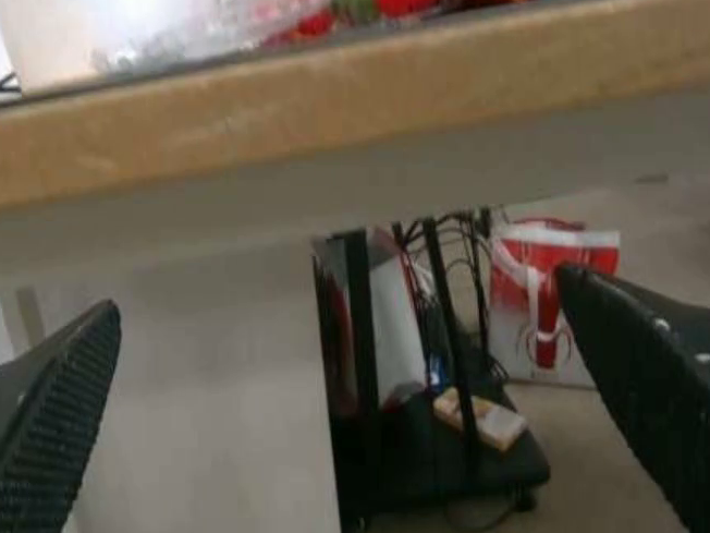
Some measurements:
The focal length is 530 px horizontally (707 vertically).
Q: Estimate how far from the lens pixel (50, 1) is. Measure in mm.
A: 388
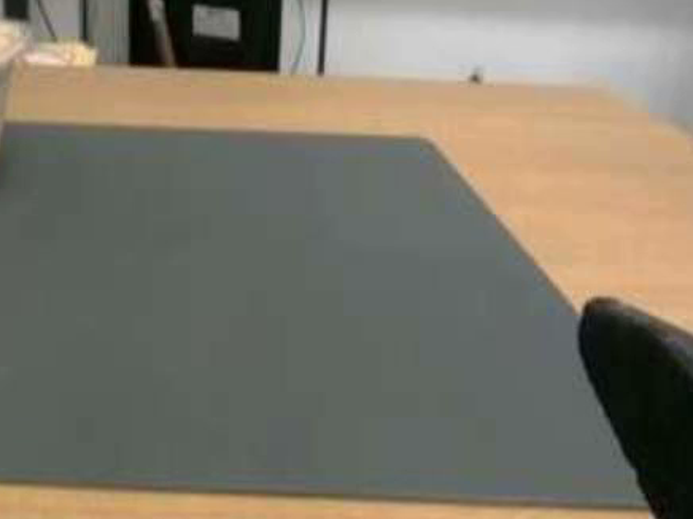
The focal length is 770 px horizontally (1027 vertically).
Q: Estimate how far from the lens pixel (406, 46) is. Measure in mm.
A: 3048
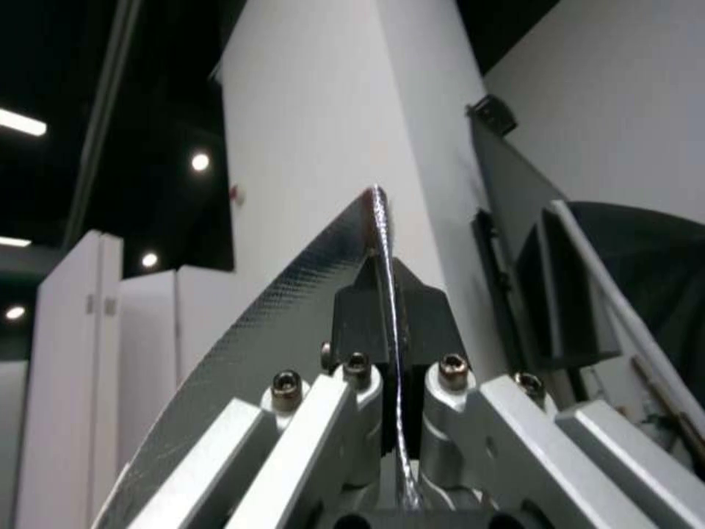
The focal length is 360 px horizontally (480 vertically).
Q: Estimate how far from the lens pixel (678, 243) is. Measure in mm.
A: 1151
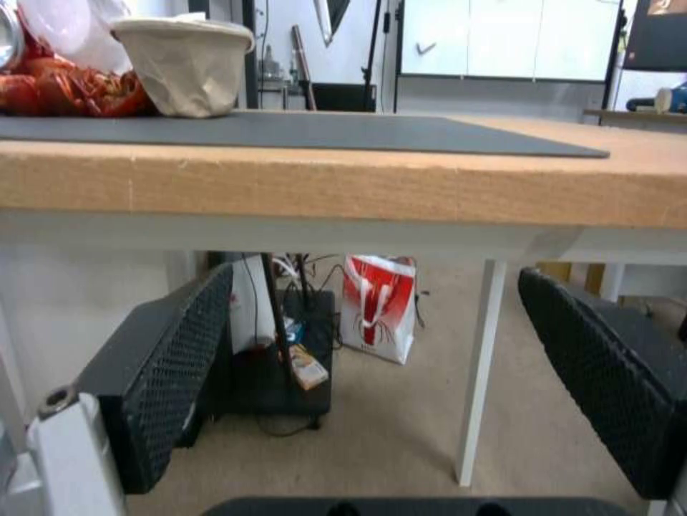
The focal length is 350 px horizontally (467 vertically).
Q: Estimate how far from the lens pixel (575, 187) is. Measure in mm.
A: 169
